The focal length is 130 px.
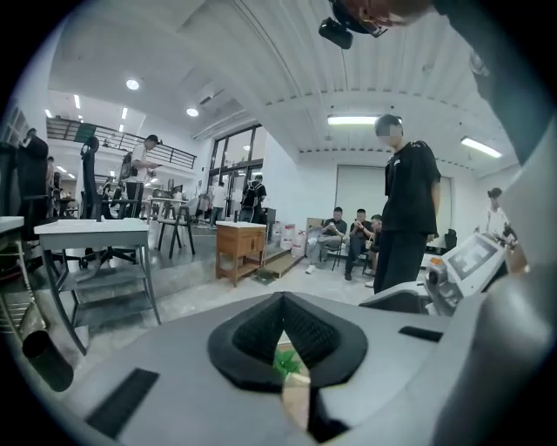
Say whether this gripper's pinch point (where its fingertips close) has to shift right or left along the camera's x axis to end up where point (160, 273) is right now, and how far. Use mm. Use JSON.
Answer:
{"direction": "left", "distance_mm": 1130}

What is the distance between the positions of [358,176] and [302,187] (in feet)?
5.158

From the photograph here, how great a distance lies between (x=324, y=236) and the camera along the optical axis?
243.4 cm

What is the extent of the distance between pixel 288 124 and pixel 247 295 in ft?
10.157

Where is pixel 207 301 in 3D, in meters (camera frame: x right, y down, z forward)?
(-0.706, 0.772, 1.093)

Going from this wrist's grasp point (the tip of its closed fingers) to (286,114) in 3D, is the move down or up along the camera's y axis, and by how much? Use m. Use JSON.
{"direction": "up", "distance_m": 2.122}

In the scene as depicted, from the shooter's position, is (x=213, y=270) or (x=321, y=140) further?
(x=321, y=140)

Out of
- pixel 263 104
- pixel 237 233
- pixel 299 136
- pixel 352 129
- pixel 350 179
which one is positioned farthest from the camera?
pixel 350 179

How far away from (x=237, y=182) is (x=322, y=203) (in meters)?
3.559

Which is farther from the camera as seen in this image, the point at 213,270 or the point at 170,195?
the point at 170,195

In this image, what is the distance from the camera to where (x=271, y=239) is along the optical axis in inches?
135.88

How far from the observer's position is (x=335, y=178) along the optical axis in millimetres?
3266

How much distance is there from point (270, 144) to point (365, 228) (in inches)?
152.49

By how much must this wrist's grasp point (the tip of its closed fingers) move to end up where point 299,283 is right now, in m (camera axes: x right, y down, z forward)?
(0.285, 0.787, 1.632)

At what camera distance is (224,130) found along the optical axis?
513.9 cm

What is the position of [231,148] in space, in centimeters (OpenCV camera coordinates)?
(-220.0, -353.3, 545.9)

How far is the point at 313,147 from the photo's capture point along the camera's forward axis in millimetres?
3178

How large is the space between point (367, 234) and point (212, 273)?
8.339ft

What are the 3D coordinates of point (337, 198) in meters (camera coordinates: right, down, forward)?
(1.585, -0.702, 3.366)

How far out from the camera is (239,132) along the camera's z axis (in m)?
5.282

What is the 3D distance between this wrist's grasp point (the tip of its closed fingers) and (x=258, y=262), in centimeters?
195.2

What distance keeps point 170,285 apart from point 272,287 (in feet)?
3.850

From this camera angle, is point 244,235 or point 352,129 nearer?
point 244,235

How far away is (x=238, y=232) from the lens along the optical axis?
4.644ft

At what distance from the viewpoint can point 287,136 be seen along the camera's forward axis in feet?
8.971

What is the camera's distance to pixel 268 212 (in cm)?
334.7

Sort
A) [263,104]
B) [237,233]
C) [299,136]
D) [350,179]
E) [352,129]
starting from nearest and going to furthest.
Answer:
[237,233]
[263,104]
[352,129]
[299,136]
[350,179]
